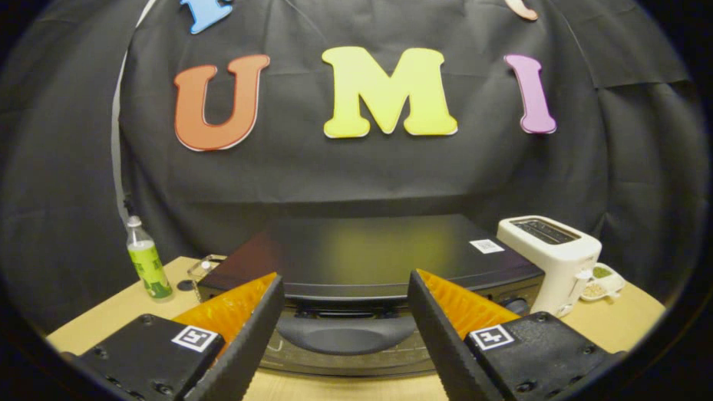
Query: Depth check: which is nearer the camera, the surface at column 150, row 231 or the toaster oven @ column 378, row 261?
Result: It looks like the toaster oven @ column 378, row 261 is nearer.
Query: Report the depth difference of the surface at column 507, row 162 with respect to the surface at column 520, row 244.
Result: That's about 256 mm.
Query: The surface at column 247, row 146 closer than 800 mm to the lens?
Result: yes
